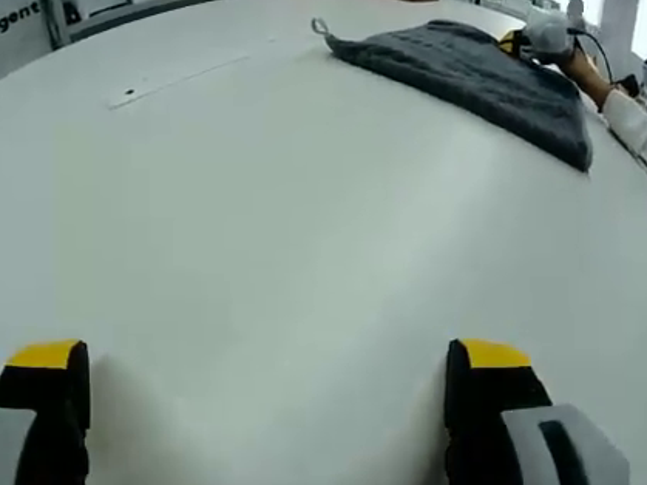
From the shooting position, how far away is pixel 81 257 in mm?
146

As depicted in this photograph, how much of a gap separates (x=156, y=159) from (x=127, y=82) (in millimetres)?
206

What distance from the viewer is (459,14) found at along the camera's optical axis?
843 mm

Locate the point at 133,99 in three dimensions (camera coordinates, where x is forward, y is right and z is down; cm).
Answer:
(27.5, -19.6, -14.8)

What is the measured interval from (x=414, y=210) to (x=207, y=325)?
0.130 metres

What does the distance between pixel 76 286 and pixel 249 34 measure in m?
0.481

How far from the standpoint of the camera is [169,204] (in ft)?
0.585

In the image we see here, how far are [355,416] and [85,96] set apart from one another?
42.3 cm

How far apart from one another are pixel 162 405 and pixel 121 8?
2.191 m

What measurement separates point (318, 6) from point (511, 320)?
822 mm

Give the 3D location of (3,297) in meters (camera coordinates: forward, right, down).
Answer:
(0.117, -0.179, 0.041)

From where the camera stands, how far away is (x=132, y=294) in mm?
137

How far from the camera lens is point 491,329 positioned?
14.0 centimetres

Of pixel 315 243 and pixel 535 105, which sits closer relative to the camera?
pixel 315 243

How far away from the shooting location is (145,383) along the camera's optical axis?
111mm

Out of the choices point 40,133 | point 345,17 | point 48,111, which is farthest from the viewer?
point 345,17

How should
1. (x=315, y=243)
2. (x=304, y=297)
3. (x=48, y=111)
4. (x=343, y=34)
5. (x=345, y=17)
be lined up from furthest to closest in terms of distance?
(x=345, y=17) → (x=343, y=34) → (x=48, y=111) → (x=315, y=243) → (x=304, y=297)

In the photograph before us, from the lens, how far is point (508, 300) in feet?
0.494

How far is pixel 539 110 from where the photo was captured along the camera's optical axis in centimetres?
29.2

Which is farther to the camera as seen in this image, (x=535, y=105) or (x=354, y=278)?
(x=535, y=105)

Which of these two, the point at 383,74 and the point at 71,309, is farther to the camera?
the point at 383,74

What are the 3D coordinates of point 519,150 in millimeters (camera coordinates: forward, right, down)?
(249, 182, -74)

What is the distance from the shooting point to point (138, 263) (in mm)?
149
